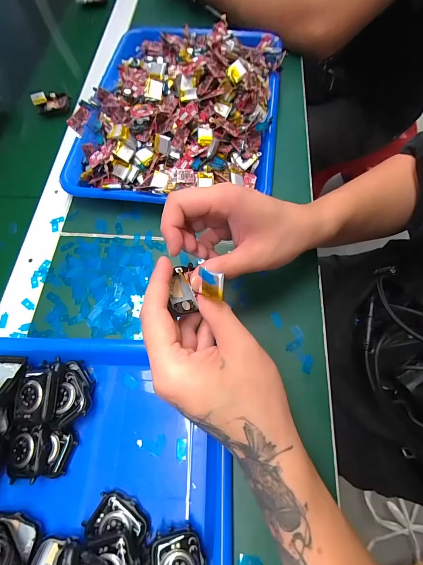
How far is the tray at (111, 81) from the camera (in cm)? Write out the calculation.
Edge pixels: (61, 169), (274, 168)
Actual size: about 27.6 cm
Size in pixels = sqrt((274 - 61)^2 + (169 - 168)^2) = 213 px
Focal length: about 280 px
Distance = focal length * actual size / size in pixels = 280 * 27.6 / 213 = 36.3 cm
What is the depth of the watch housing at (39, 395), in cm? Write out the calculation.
Edge pixels: (44, 363), (37, 423)
Actual size: about 5.1 cm
Size in pixels = sqrt((44 - 37)^2 + (423 - 363)^2) = 60 px
Distance = focal length * actual size / size in pixels = 280 * 5.1 / 60 = 23.8 cm
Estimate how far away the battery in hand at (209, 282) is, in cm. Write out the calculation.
Edge pixels: (200, 266), (221, 301)
Actual size: about 2.9 cm
Size in pixels = sqrt((221 - 200)^2 + (301 - 266)^2) = 41 px
Distance = focal length * actual size / size in pixels = 280 * 2.9 / 41 = 19.8 cm
